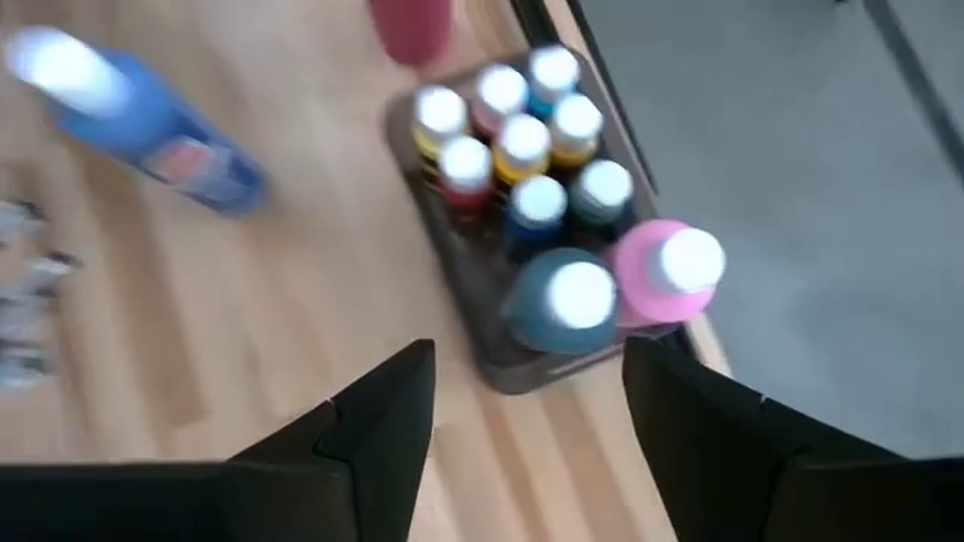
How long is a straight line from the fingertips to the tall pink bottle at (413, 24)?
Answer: 12.1 inches
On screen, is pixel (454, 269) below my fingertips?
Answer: no
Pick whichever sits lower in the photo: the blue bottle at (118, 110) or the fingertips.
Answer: the fingertips
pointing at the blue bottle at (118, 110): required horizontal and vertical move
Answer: 7.4 inches to the left, then 1.9 inches up
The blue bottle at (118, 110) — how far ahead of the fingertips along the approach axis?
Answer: 5.6 inches
